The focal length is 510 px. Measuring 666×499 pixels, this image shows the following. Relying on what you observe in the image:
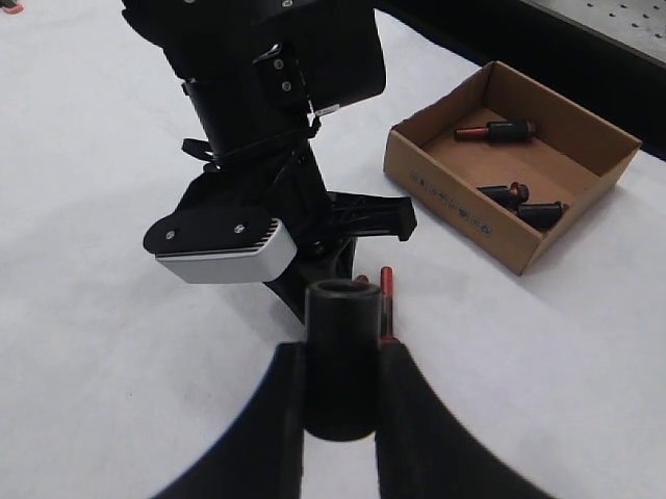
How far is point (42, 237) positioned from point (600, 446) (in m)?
0.42

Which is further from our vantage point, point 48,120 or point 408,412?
point 48,120

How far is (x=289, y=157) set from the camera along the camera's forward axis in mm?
249

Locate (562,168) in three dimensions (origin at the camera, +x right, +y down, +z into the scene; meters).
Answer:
(0.192, -0.050, 0.444)

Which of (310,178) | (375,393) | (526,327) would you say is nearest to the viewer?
(375,393)

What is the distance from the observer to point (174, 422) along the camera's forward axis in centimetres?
32.1

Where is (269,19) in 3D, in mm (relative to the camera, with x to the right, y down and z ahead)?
(-31, -90, 222)

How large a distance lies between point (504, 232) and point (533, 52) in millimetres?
262

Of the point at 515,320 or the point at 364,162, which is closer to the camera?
the point at 515,320

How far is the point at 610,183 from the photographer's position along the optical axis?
0.41 m

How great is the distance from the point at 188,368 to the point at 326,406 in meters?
0.26

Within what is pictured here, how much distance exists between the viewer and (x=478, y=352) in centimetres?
35.2

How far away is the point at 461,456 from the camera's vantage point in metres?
0.07

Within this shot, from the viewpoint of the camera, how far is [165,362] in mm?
343

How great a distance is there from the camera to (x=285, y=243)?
21.5 centimetres

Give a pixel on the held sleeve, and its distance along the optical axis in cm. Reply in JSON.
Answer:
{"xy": [342, 313], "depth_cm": 10.8}

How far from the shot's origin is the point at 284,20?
0.22 metres

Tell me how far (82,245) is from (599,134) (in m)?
0.42
